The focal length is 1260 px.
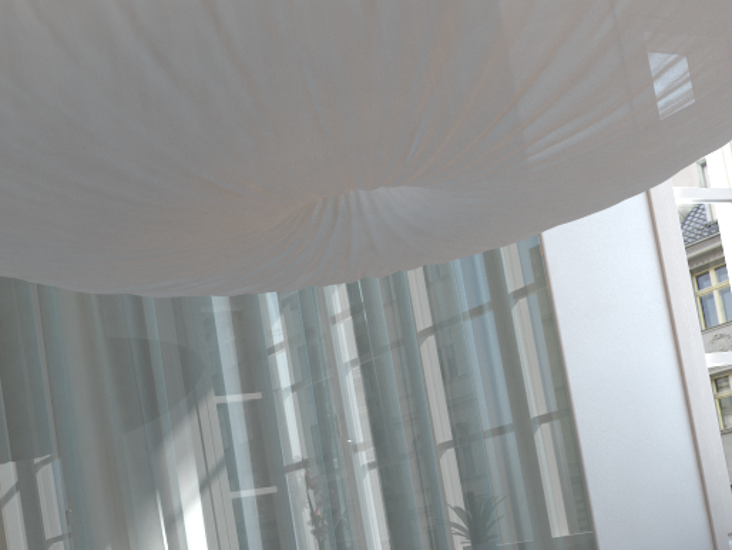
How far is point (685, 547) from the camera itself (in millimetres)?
3675

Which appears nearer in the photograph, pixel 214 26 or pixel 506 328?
pixel 214 26

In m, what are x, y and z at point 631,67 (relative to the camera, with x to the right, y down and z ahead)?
(0.32, -0.24, 1.57)

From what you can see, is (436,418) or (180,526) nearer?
(180,526)

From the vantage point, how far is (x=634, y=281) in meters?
3.84

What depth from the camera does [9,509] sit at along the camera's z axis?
8.81ft

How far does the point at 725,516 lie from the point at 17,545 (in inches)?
85.2

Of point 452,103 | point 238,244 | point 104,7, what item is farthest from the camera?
point 238,244

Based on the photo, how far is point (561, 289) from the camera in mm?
3684

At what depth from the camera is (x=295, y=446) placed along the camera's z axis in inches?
122

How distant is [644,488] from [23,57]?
269cm

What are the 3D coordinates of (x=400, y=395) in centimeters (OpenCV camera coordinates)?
(9, 31, 330)

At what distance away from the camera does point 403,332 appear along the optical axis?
11.0 ft

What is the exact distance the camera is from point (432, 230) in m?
2.06

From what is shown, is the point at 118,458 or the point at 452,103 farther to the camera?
the point at 118,458

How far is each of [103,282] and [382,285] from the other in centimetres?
140

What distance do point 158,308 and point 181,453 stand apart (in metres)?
0.35

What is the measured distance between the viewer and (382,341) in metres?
3.31

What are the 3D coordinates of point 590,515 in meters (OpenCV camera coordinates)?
(0.64, 0.68, 3.53)

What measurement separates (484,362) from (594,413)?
401mm

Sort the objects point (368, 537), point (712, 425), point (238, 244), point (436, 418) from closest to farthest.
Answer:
point (238, 244) → point (368, 537) → point (436, 418) → point (712, 425)

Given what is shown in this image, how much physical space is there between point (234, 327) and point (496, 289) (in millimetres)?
831

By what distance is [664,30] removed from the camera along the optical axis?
1.52m
